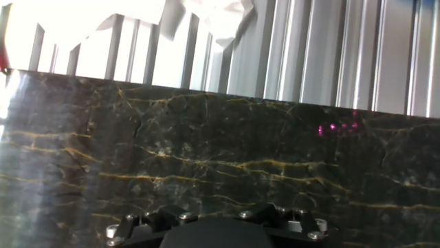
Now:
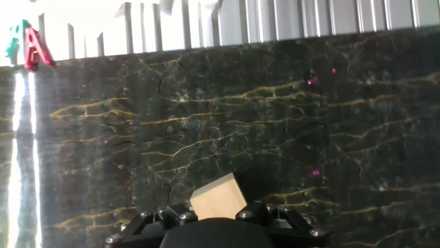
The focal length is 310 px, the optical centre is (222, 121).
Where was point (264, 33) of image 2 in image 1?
[285, 91]
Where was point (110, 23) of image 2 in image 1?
[91, 35]
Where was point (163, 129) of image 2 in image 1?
[128, 188]
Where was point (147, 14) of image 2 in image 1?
[142, 34]
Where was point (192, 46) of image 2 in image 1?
[191, 87]
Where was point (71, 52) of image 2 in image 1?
[34, 61]
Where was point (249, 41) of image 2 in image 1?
[264, 96]
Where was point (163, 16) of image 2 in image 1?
[162, 41]
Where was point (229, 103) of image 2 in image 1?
[222, 171]
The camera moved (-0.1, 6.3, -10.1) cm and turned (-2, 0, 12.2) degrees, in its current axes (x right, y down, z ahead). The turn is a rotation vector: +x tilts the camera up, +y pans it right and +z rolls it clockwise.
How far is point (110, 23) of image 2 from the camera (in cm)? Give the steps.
Match in image 1: (91, 35)
Lens distortion: small
With the camera's turn undone = (91, 35) rotated by (2, 0, -12.2) degrees = (73, 53)
Shift in x = 73 − 110 = -37 px
Pixels from centre = 73 − 222 = -149 px
Depth = (focal length × move right − pixels from centre × move ahead) ÷ shift = (310 × (-0.1) − (-149) × (-10.1)) ÷ (-37) = (-31 − 1504.9) ÷ (-37) = -1535.9 ÷ (-37) = 41.5 cm
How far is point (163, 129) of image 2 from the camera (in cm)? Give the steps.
Match in image 1: (128, 188)
Lens distortion: small
With the camera's turn undone = (128, 188) rotated by (2, 0, -12.2) degrees = (144, 195)
Shift in y = 195 − 129 = 66 px
Pixels from centre = 195 − 121 = 74 px
Depth = (focal length × move down − pixels from centre × move ahead) ÷ shift = (310 × 6.3 − 74 × (-10.1)) ÷ 66 = (1953 − (-747.4)) ÷ 66 = 2700.4 ÷ 66 = 40.9 cm
